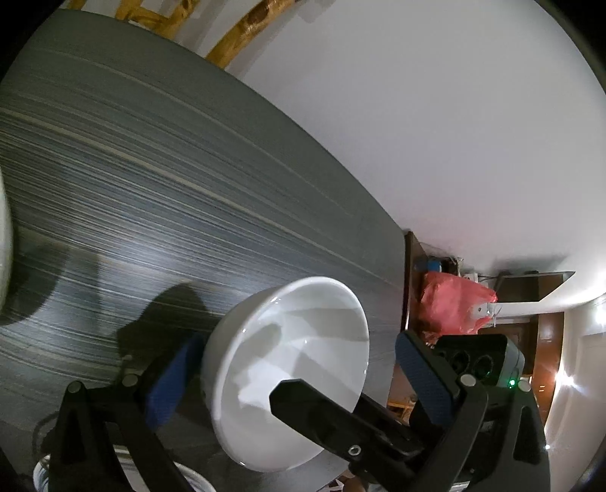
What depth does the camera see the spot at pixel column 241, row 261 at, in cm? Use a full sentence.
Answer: From the lens, the spot at pixel column 241, row 261 is about 20.8 cm away.
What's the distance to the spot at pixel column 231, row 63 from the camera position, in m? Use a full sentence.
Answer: Looking through the camera, the spot at pixel column 231, row 63 is about 0.339 m away.
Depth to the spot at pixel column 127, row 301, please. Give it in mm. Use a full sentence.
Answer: Seen from the camera, the spot at pixel column 127, row 301 lies at a depth of 130 mm.
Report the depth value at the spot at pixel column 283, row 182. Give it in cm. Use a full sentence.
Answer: From where the picture was taken, the spot at pixel column 283, row 182 is about 25.3 cm away.
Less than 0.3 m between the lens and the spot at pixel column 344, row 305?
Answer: yep
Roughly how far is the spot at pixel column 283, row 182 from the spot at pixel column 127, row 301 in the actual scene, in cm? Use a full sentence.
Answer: The segment joining the spot at pixel column 283, row 182 and the spot at pixel column 127, row 301 has a length of 19.8 cm.
